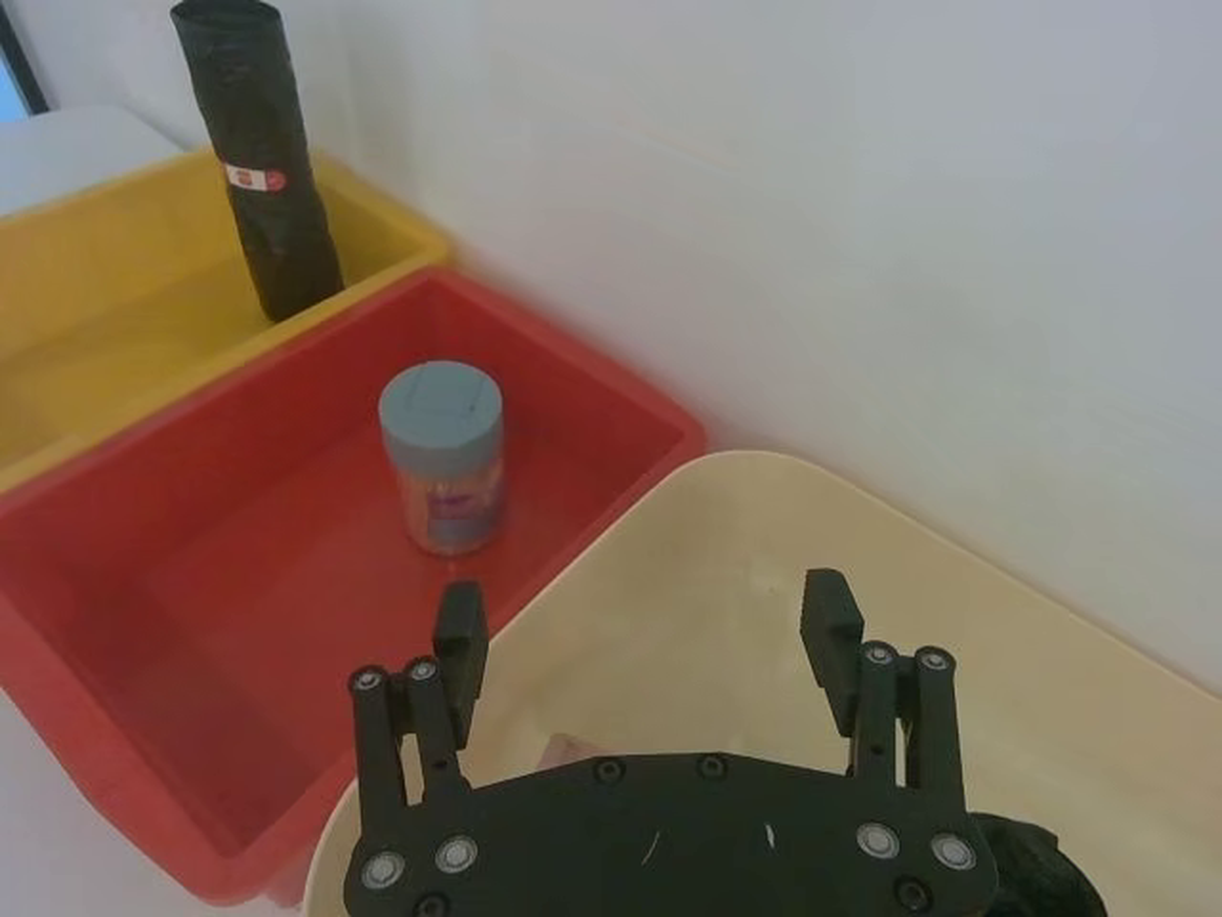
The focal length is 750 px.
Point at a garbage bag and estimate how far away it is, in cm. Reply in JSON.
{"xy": [235, 46], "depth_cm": 32.4}
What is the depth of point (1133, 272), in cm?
20.9
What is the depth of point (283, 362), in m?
0.329
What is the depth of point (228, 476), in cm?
33.7
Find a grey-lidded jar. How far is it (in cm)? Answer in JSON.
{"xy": [440, 409], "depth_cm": 29.8}
